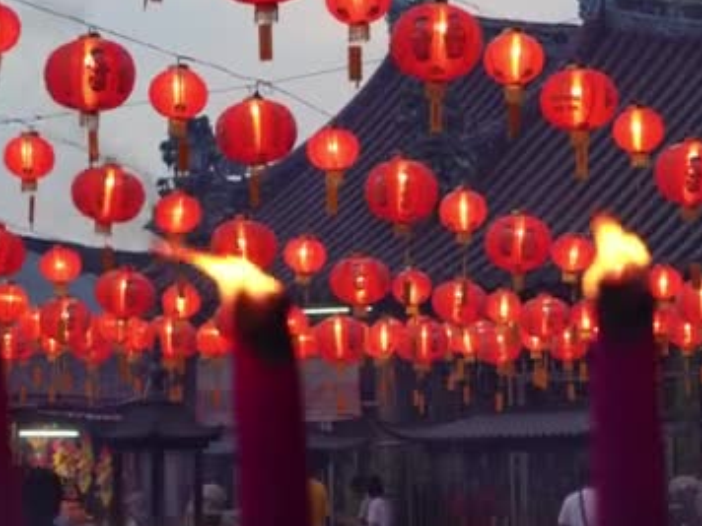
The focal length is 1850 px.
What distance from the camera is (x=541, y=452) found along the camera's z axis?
2127cm

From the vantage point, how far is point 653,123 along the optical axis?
1454 centimetres

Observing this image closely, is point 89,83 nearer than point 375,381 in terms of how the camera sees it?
Yes

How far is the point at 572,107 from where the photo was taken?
1288cm

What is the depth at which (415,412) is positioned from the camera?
75.0 feet

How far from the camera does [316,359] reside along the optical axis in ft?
77.7

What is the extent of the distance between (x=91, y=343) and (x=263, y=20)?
9190 mm

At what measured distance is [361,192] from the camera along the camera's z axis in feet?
81.2

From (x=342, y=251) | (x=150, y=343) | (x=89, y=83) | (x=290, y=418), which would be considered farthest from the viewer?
(x=342, y=251)

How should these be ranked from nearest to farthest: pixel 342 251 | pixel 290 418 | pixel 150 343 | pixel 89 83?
pixel 290 418 → pixel 89 83 → pixel 150 343 → pixel 342 251

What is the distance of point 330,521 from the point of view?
21994mm

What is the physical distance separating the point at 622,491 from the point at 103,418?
23.0 m

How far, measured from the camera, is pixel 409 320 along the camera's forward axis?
826 inches

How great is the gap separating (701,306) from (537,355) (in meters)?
3.07

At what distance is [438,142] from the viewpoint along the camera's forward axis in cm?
2383

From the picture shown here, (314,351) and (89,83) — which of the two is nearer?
(89,83)

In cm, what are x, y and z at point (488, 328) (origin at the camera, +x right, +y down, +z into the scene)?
(146, 69, 1960)

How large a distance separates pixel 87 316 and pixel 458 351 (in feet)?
13.3

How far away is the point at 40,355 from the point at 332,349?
6935 millimetres

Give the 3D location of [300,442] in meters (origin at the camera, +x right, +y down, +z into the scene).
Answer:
(-0.03, 0.12, 1.24)

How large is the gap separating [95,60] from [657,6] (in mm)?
14226

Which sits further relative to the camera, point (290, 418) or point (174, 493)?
point (174, 493)

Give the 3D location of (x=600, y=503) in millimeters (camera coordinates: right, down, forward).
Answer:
(170, 164, 1251)
